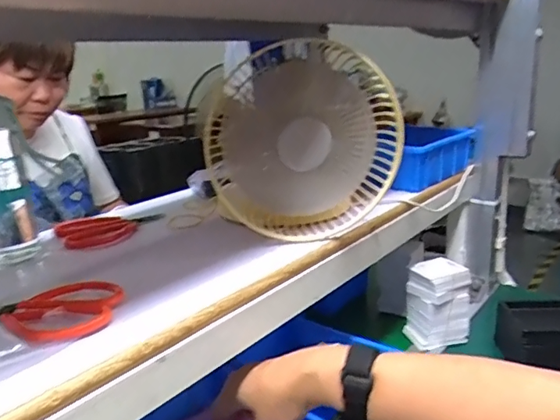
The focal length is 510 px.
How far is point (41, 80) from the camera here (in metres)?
0.889

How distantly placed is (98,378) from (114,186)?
94.3 cm

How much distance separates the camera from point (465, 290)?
2.373 feet

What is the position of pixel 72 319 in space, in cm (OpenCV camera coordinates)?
(-15.2, 8.0, 37.0)

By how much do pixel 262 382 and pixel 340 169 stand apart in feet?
0.874

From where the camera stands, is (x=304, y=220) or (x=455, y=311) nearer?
(x=304, y=220)

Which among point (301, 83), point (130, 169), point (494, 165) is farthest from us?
point (130, 169)

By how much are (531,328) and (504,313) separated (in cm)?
4.6

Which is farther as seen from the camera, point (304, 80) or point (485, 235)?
point (485, 235)

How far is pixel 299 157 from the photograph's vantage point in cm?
49.7

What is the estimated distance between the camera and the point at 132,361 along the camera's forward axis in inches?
13.53

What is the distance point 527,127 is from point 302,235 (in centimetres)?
48.9

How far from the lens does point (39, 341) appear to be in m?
0.342

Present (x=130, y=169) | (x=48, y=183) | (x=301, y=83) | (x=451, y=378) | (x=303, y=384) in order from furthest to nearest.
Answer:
(x=130, y=169) → (x=48, y=183) → (x=301, y=83) → (x=303, y=384) → (x=451, y=378)

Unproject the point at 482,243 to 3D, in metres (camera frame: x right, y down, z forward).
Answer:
(0.353, 0.058, 0.884)

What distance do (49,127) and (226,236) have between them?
681 millimetres

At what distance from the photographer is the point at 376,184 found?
0.550m

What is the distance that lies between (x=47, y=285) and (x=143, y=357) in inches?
7.62

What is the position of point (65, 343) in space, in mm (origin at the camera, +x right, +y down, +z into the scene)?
(-148, 92, 350)

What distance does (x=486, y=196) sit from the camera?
86.4 cm

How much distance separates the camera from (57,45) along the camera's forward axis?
2.743ft

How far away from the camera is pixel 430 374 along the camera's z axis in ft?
1.265

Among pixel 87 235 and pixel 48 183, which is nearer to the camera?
pixel 87 235
